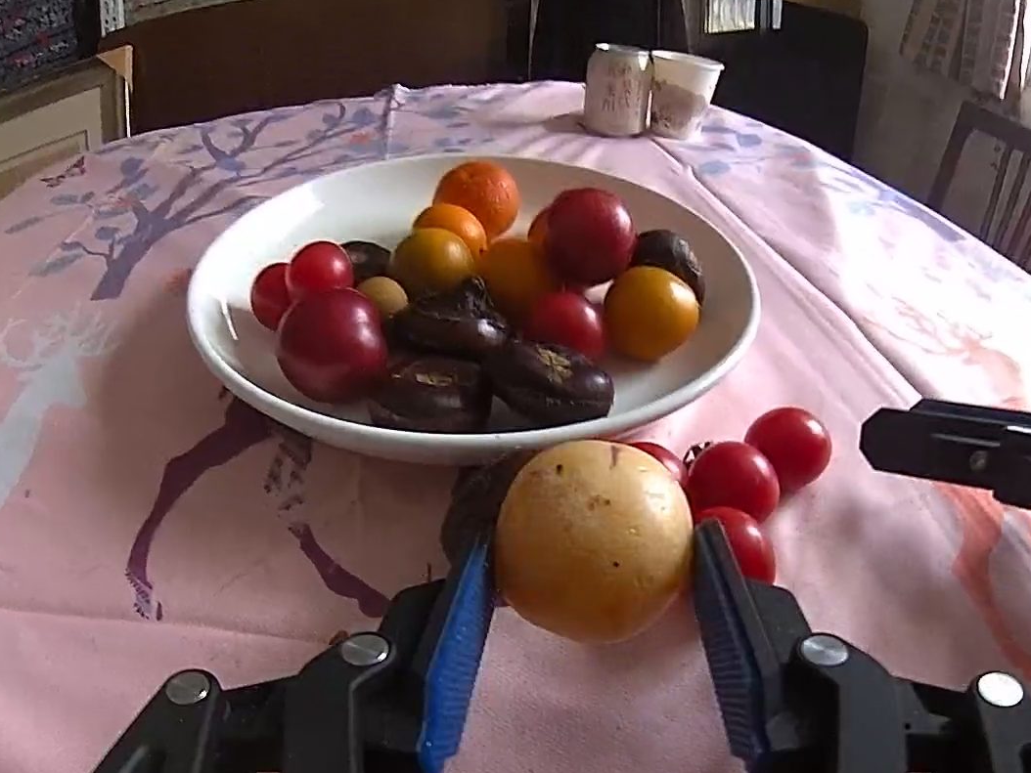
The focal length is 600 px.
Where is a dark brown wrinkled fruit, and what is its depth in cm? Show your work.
Pixel: (549, 383)
Edge pixels: (490, 377), (612, 394)
Apparent size = √((612 - 490)² + (394 - 377)²) = 123 px
Actual size ≈ 3.9 cm
Distance from the camera = focal length · actual size / apparent size = 600 · 3.9 / 123 = 19.0 cm
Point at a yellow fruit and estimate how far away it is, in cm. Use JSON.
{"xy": [592, 541], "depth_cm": 10.7}
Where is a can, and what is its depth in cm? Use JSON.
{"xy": [619, 69], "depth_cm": 52.2}
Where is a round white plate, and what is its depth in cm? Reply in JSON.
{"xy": [364, 202], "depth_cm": 32.0}
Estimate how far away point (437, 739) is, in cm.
6.8
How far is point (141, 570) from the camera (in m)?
0.147
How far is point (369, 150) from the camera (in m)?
0.479
